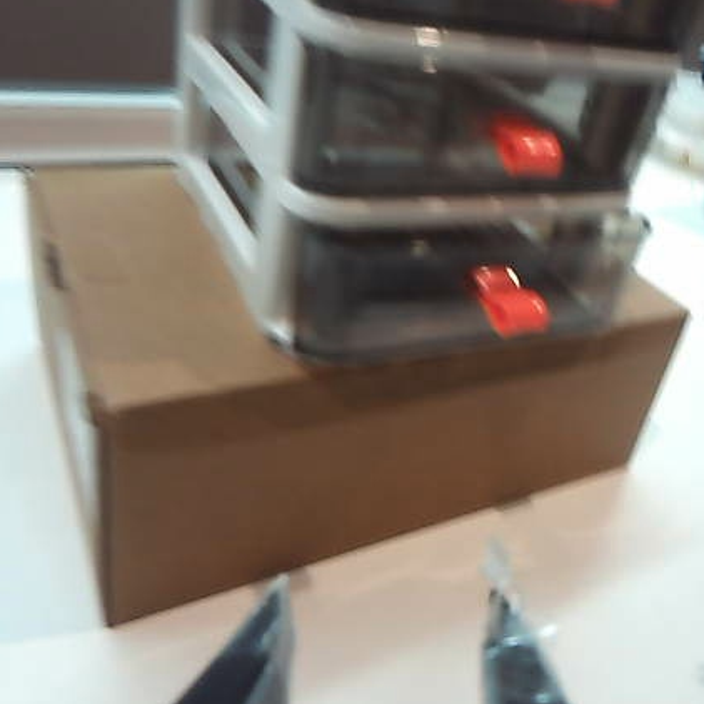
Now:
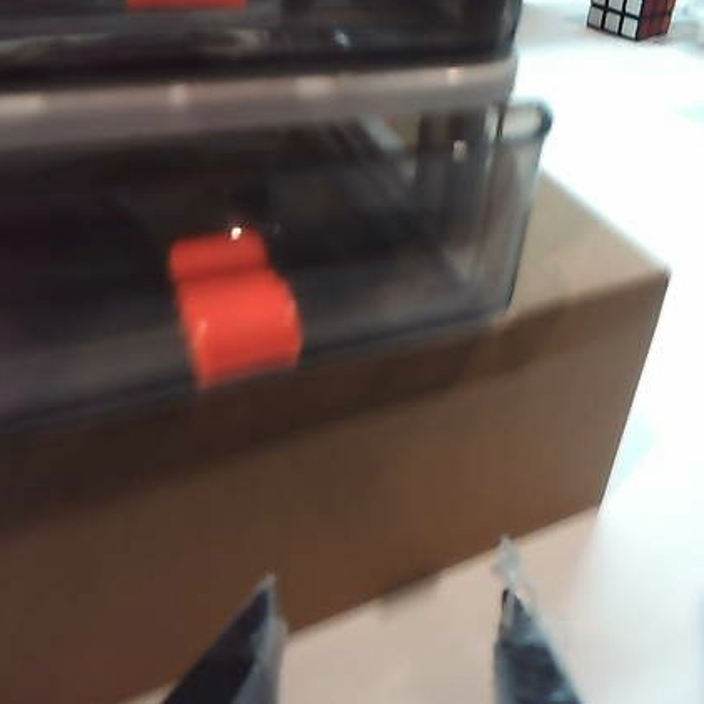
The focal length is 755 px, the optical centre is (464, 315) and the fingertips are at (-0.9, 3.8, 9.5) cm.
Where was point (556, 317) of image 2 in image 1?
[627, 333]
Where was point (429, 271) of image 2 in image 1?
[567, 300]
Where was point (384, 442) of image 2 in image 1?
[528, 396]
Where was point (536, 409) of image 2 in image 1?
[606, 389]
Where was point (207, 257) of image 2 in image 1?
[492, 282]
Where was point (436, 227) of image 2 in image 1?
[565, 278]
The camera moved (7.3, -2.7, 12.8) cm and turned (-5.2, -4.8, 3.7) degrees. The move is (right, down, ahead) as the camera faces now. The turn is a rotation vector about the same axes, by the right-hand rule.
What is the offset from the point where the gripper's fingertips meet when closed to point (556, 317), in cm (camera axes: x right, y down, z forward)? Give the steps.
Match in image 1: (627, 333)
Lens distortion: small
Without the rotation = (627, 333) rotated by (5.2, 4.8, -3.7) degrees = (694, 251)
Shift in x = 694 - 556 = 138 px
Pixels from centre = 694 - 464 = 230 px
Depth = (focal length × move right - pixels from centre × move ahead) / shift = (755 × 7.3 - 230 × 12.8) / 138 = (5511.5 - 2944) / 138 = 2567.5 / 138 = 18.6 cm
Right of the camera = (x - centre x) × depth / focal length = (556 - 464) × 18.6 / 755 = 2.3 cm
Down from the camera = (y - centre y) × depth / focal length = (317 - 315) × 18.6 / 755 = 0.0 cm
From the fingertips = (right, down, depth) - fingertips = (2.3, 0.0, 18.6) - (-0.9, 3.8, 9.5) = (3.2, -3.8, 9.1) cm
If I closed now, would that point be between the fingertips? no
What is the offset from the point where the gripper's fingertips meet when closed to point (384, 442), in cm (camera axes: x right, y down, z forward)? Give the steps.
Match in image 1: (528, 396)
Lens distortion: small
Without the rotation = (528, 396) rotated by (5.2, 4.8, -3.7) degrees = (595, 321)
Shift in x = 595 - 384 = 211 px
Pixels from centre = 595 - 464 = 131 px
Depth = (focal length × move right - pixels from centre × move ahead) / shift = (755 × 7.3 - 131 × 12.8) / 211 = (5511.5 - 1676.8) / 211 = 3834.7 / 211 = 18.2 cm
Right of the camera = (x - centre x) × depth / focal length = (384 - 464) × 18.2 / 755 = -1.9 cm
Down from the camera = (y - centre y) × depth / focal length = (442 - 315) × 18.2 / 755 = 3.1 cm
From the fingertips = (right, down, depth) - fingertips = (-1.9, 3.1, 18.2) - (-0.9, 3.8, 9.5) = (-1.0, -0.7, 8.7) cm
If I closed now, would that point be between the fingertips? no
